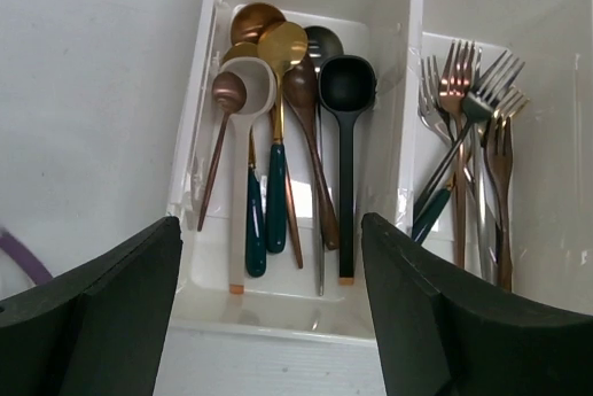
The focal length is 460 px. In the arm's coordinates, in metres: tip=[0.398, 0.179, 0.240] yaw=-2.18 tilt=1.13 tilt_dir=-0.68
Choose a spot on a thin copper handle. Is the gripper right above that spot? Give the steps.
Thin copper handle: pixel (224, 122)
Where the gripper would land: (247, 259)
Offset right in the picture: about -0.018 m
Offset up in the picture: about 0.099 m
Picture right, in the arm's axes = (cos(yaw), sin(yaw)) = (cos(-2.18), sin(-2.18)) = (-0.572, -0.820)
Picture up, in the arm's axes = (-sin(yaw), cos(yaw)) = (0.820, -0.572)
Move = offset right * picture right + offset up * picture up = -0.018 * (-0.572, -0.820) + 0.099 * (0.820, -0.572) = (0.091, -0.042) m
New position = tip + move = (0.398, 0.179) + (0.091, -0.042) = (0.489, 0.137) m
Length of the move = sqrt(0.091^2 + (-0.042)^2) = 0.100 m
Lined up (within 0.02 m)? 0.100 >= 0.02, so no
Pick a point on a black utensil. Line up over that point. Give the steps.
Black utensil: pixel (346, 82)
Where the gripper would land: (247, 259)
Offset right in the picture: about 0.076 m
Offset up in the picture: about 0.134 m
Picture right, in the arm's axes = (cos(yaw), sin(yaw)) = (cos(-2.18), sin(-2.18)) = (-0.572, -0.820)
Picture up, in the arm's axes = (-sin(yaw), cos(yaw)) = (0.820, -0.572)
Move = offset right * picture right + offset up * picture up = 0.076 * (-0.572, -0.820) + 0.134 * (0.820, -0.572) = (0.066, -0.139) m
New position = tip + move = (0.398, 0.179) + (0.066, -0.139) = (0.464, 0.040) m
Length of the move = sqrt(0.066^2 + (-0.139)^2) = 0.154 m
Already lined up (within 0.02 m)? 0.154 >= 0.02, so no
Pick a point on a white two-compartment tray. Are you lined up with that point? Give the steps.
White two-compartment tray: pixel (395, 2)
Where the gripper would land: (247, 259)
Offset right in the picture: about 0.105 m
Offset up in the picture: about 0.181 m
Picture right, in the arm's axes = (cos(yaw), sin(yaw)) = (cos(-2.18), sin(-2.18)) = (-0.572, -0.820)
Picture up, in the arm's axes = (-sin(yaw), cos(yaw)) = (0.820, -0.572)
Move = offset right * picture right + offset up * picture up = 0.105 * (-0.572, -0.820) + 0.181 * (0.820, -0.572) = (0.088, -0.190) m
New position = tip + move = (0.398, 0.179) + (0.088, -0.190) = (0.486, -0.011) m
Length of the move = sqrt(0.088^2 + (-0.190)^2) = 0.209 m
Lined up (within 0.02 m)? 0.209 >= 0.02, so no
